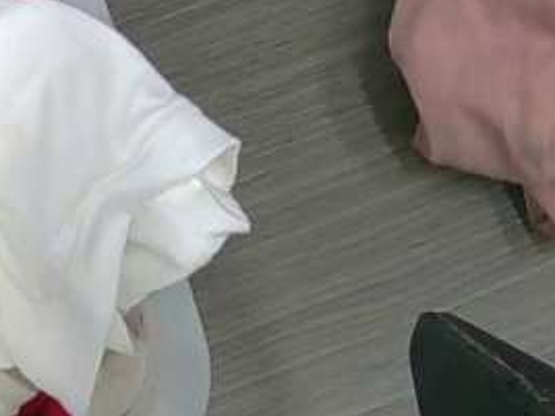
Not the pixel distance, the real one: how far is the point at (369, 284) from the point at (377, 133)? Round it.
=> About 0.06 m
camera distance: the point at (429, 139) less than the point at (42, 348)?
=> No
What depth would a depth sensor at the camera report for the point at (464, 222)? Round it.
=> About 0.34 m
